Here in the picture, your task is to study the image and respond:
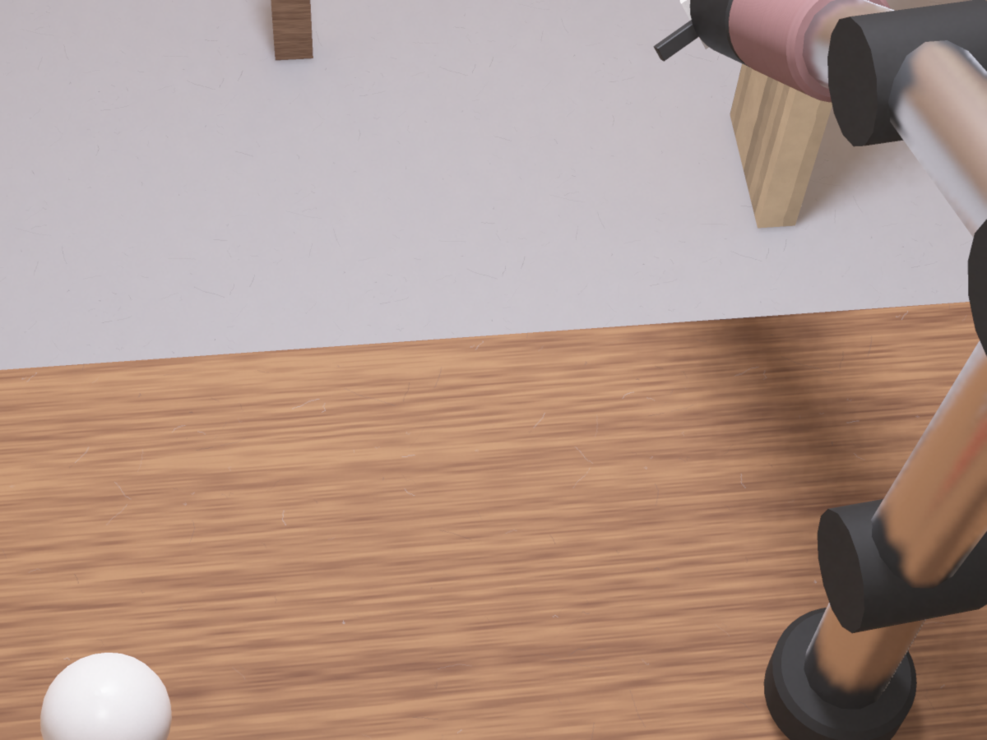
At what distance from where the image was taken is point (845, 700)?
963 mm

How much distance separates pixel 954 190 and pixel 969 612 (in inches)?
15.47

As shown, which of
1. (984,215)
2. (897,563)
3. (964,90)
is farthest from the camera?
(897,563)

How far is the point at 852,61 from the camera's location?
0.828 m

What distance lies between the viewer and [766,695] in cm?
100.3

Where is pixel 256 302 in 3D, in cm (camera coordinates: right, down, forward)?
(-28.6, -8.1, 221.2)

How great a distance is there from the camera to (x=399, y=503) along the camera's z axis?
1066 mm

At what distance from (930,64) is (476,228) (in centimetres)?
151.4

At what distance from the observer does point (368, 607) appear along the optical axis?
3.377ft

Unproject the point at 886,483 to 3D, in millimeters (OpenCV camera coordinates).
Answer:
(233, 68, 1090)

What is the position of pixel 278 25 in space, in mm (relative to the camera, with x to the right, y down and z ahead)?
(-277, -445, 2364)

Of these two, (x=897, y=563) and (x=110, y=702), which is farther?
(x=110, y=702)

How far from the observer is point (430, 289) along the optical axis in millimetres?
2236

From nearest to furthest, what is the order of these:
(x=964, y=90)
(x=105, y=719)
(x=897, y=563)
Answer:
(x=964, y=90), (x=897, y=563), (x=105, y=719)

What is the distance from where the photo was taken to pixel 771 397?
1119mm

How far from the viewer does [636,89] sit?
242.8 centimetres

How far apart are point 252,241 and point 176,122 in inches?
8.51

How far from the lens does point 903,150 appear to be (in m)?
2.394

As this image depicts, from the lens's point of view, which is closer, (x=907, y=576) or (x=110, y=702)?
(x=907, y=576)

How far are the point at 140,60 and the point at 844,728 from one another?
5.558 feet

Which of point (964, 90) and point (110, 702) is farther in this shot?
point (110, 702)

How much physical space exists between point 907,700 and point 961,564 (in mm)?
155

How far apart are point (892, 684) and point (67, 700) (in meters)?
0.433
